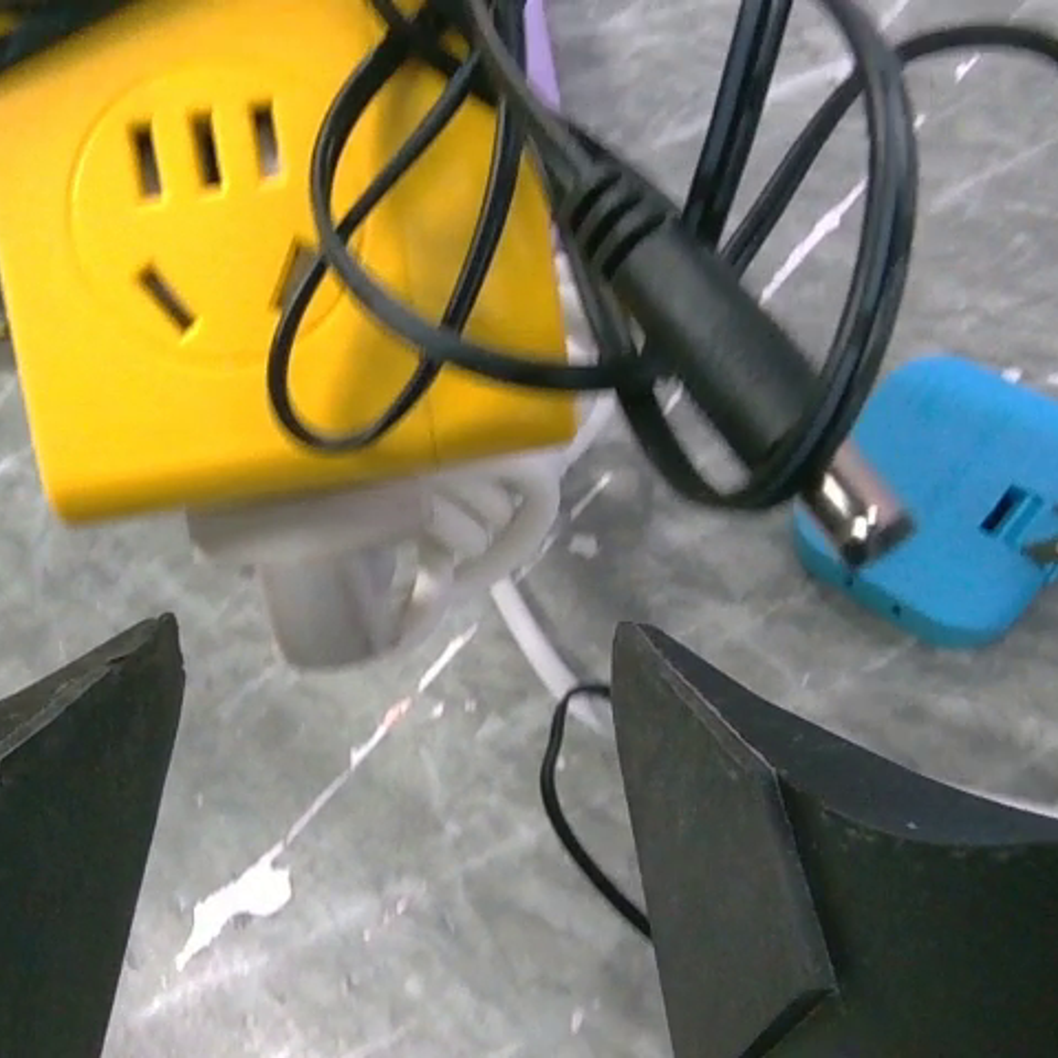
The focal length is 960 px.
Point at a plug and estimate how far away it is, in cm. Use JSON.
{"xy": [999, 463], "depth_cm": 22.7}
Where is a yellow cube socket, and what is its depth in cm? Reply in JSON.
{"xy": [142, 137], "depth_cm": 9.8}
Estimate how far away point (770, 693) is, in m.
0.235
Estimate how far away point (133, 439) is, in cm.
9.6
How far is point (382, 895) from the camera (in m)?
0.240
